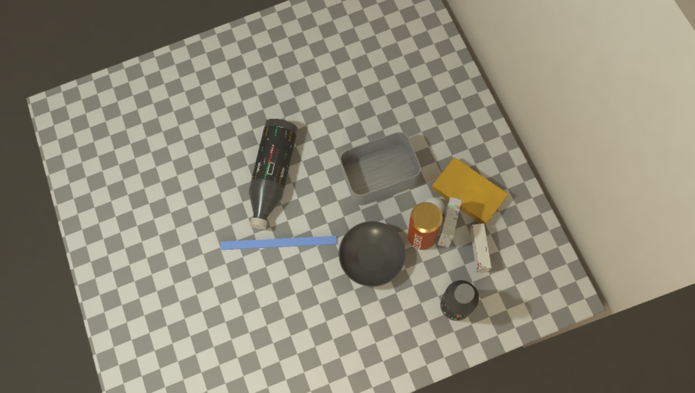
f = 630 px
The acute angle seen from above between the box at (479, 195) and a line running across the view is 38°.
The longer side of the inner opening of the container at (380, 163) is 13.0 cm.
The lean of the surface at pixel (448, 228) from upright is 90°.
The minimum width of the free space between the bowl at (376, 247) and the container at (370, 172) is 4.2 cm.
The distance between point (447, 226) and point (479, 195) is 11.7 cm.
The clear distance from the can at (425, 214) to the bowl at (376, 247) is 1.3 cm.
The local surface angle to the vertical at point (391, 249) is 59°.
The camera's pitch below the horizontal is 72°.
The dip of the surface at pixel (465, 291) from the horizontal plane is 0°.
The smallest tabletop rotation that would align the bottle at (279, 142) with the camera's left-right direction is 79°.
